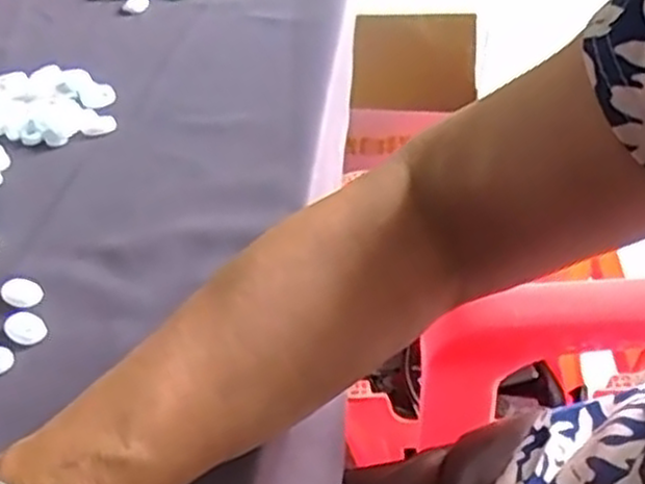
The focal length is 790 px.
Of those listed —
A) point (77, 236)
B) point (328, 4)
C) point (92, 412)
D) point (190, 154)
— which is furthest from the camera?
point (328, 4)

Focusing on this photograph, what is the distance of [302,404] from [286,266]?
0.192 feet

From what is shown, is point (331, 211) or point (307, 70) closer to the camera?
point (331, 211)

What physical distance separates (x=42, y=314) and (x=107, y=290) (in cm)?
3.4

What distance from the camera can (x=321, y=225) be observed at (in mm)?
345

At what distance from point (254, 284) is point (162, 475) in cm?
8.3

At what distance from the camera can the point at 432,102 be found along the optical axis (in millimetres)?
1156

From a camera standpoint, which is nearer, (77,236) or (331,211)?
(331,211)

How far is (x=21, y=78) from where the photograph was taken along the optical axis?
0.592 metres

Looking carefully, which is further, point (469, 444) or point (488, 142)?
point (469, 444)

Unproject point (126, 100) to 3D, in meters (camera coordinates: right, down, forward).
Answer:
(-0.137, -0.099, 0.569)

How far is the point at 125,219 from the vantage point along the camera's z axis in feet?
1.539

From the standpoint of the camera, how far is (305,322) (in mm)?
329

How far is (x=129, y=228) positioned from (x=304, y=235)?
0.521 ft

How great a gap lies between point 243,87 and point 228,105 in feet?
0.080

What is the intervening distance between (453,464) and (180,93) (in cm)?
32.2

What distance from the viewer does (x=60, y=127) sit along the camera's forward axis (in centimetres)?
54.5

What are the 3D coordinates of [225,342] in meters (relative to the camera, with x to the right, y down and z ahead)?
(-0.039, 0.041, 0.323)

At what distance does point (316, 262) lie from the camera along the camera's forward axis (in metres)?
0.335

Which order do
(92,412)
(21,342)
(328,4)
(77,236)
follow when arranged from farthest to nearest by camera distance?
(328,4), (77,236), (21,342), (92,412)

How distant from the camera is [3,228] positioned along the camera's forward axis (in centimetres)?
47.8

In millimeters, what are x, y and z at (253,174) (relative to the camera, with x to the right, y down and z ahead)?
(-43, -42, 497)

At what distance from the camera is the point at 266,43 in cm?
62.1
